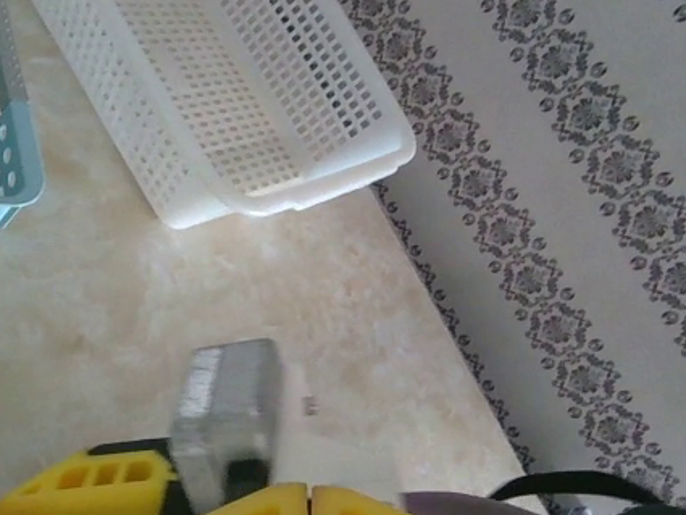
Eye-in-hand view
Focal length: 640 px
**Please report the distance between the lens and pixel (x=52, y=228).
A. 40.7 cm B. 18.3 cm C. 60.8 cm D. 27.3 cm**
A.

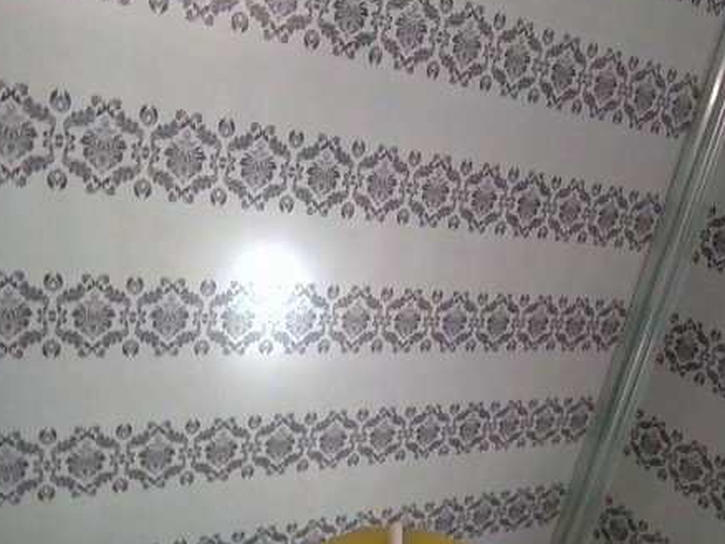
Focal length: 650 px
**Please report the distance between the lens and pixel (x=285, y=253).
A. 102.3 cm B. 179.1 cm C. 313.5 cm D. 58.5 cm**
D.

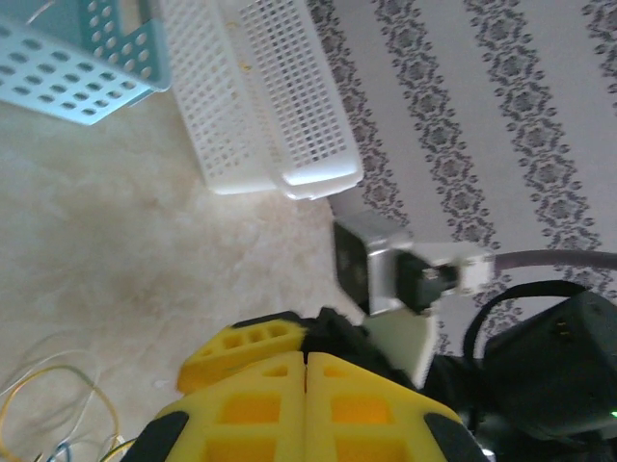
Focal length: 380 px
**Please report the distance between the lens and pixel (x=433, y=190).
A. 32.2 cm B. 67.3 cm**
B.

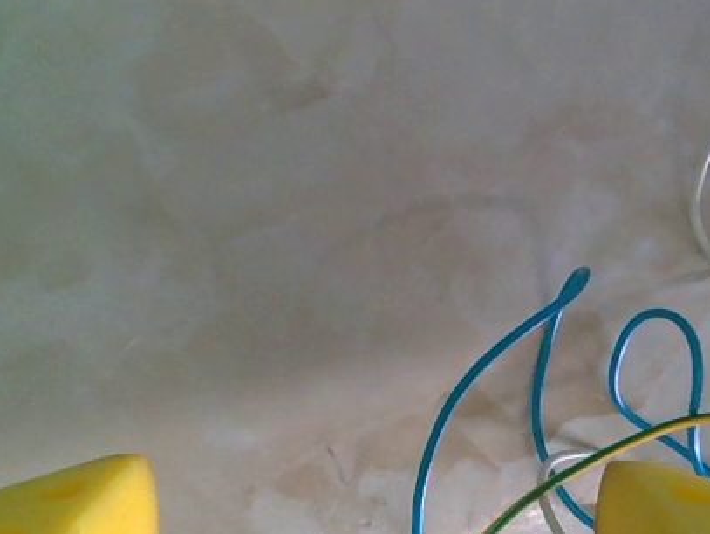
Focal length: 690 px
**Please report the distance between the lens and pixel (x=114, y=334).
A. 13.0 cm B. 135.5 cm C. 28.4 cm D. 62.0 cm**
A.

